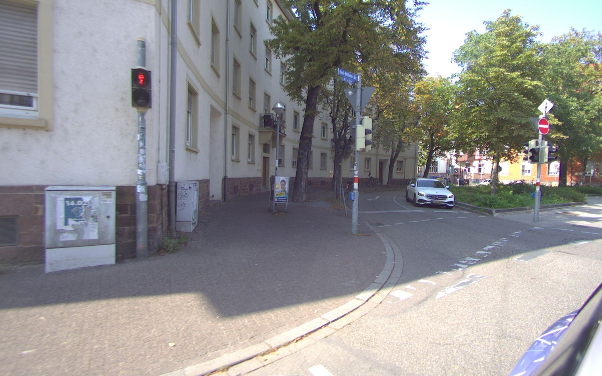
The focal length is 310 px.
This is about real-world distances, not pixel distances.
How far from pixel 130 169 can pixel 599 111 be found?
31.4 metres

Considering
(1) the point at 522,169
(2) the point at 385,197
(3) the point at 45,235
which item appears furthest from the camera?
(1) the point at 522,169

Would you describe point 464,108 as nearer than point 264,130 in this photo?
No

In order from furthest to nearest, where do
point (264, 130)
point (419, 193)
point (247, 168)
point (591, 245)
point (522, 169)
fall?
point (522, 169)
point (264, 130)
point (247, 168)
point (419, 193)
point (591, 245)

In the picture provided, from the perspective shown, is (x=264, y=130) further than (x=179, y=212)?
Yes

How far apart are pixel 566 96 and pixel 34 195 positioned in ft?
97.3

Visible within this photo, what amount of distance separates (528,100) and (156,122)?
19131 mm

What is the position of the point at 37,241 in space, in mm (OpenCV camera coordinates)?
(-3602, 761, 4323)

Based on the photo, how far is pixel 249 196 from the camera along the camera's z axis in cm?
1581

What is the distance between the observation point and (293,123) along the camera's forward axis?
85.8 feet

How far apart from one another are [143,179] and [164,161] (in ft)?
3.34

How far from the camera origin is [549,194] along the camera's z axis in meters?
18.7

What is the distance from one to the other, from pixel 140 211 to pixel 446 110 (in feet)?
108

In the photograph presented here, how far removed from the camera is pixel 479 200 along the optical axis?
54.1 feet

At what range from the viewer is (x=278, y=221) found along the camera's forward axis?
29.4 feet

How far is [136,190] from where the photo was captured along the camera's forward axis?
4.87 m

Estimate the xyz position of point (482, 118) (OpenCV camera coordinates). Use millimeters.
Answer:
(12596, -4341, 21172)

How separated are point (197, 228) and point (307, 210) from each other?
217 inches

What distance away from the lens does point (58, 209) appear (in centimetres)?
415

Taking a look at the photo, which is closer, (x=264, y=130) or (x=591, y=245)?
(x=591, y=245)

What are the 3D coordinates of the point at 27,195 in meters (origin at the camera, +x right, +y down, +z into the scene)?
(-3.69, 0.15, 4.26)

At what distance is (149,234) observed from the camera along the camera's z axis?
4.90 m

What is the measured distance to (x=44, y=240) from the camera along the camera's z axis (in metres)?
4.19
